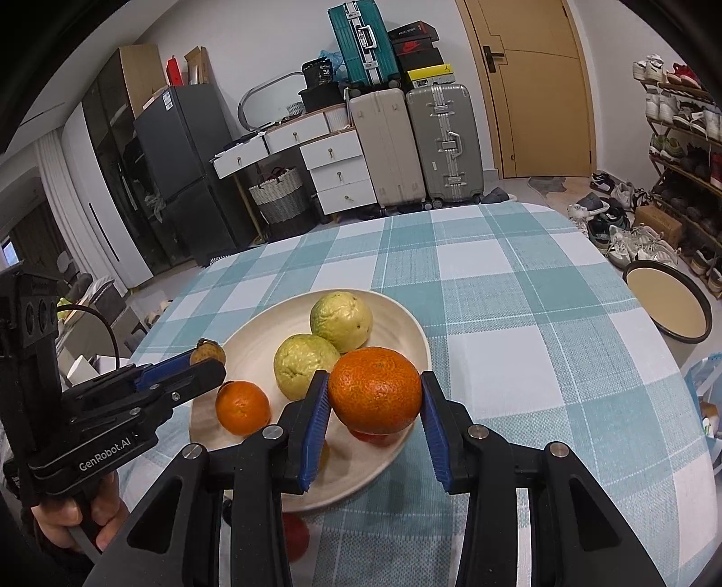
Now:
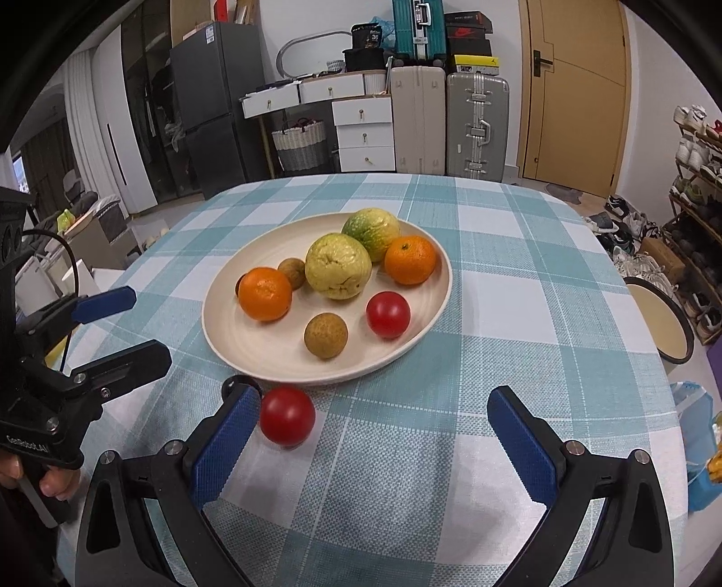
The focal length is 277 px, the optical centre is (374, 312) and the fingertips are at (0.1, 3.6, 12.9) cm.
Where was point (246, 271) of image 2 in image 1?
[223, 381]
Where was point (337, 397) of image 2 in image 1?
[329, 510]
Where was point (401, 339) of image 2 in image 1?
[385, 444]
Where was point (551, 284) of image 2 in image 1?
[550, 325]
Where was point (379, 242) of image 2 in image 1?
[347, 334]
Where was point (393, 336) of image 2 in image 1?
[375, 446]
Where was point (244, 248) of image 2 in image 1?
[222, 347]
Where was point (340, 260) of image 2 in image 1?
[304, 372]
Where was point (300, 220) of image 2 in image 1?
[271, 308]
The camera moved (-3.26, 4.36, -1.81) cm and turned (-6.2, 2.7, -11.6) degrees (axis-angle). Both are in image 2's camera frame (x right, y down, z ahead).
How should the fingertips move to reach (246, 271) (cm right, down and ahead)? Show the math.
In image 1: (223, 381)
Lens distortion: too large to triangulate
Depth ~ 24.2 cm
Right of the camera ~ -12.2 cm
Down from the camera ~ -3.9 cm
Offset = (right, down, depth) - fingertips = (-12.2, -3.9, 24.2) - (0.1, 3.6, 12.9) = (-12.3, -7.5, 11.3) cm
Would closing now pinch that exact spot? no
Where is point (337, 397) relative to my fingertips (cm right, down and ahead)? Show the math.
In image 1: (329, 510)
Lens distortion: too large to triangulate
Depth ~ 16.1 cm
Right of the camera ~ -2.2 cm
Down from the camera ~ 5.1 cm
Offset = (right, down, depth) - fingertips = (-2.2, 5.1, 16.1) - (0.1, 3.6, 12.9) = (-2.3, 1.5, 3.2) cm
Would closing now pinch that exact spot? no
